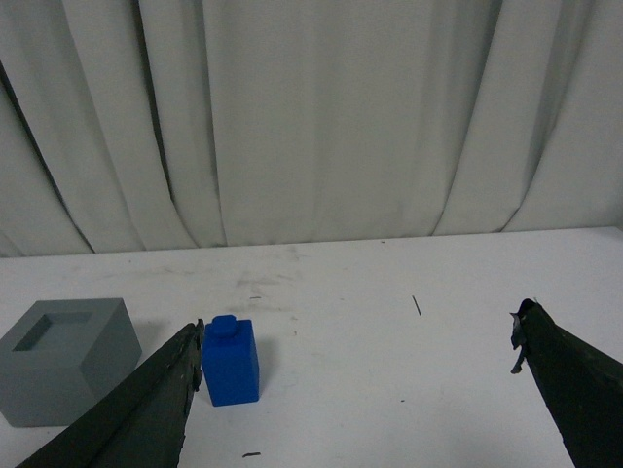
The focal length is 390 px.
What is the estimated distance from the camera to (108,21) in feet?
1.346

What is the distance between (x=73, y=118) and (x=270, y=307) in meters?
0.342

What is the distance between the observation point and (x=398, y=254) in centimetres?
59.7

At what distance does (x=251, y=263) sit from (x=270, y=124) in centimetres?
20.9

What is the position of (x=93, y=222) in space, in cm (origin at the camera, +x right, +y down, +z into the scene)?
(-32.8, -2.4, 58.0)

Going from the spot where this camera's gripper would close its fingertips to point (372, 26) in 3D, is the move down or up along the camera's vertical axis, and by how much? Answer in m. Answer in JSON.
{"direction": "up", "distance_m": 0.263}

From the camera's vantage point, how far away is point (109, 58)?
430 millimetres

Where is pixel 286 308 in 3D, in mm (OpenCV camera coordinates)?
(-32, 90, 498)

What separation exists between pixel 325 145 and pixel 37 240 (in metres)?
0.471

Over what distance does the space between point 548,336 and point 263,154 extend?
0.470 meters

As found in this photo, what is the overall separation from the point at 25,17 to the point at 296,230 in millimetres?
413

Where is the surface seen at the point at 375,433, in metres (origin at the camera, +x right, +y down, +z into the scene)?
(0.057, 0.176, 0.348)

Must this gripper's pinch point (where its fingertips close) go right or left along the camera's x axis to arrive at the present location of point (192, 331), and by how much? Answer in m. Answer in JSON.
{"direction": "left", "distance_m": 0.037}

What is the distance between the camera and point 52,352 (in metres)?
0.335

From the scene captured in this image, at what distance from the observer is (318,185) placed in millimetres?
559

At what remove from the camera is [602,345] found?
42.9 cm

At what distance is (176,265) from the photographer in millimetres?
589

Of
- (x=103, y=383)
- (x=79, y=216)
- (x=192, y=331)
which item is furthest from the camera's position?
(x=79, y=216)

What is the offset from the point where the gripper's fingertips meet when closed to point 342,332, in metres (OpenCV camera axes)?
(0.028, 0.089, 0.359)

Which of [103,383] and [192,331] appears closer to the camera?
[192,331]

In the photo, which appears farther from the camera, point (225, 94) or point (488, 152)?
point (488, 152)

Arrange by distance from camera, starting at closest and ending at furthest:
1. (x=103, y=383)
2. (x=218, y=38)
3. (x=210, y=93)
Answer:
(x=103, y=383) < (x=218, y=38) < (x=210, y=93)

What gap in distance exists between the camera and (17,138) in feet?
1.600

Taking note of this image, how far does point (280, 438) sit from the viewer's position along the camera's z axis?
0.347m

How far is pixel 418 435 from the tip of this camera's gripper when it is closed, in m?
0.302

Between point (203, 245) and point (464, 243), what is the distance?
1.375ft

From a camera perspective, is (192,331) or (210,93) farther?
(210,93)
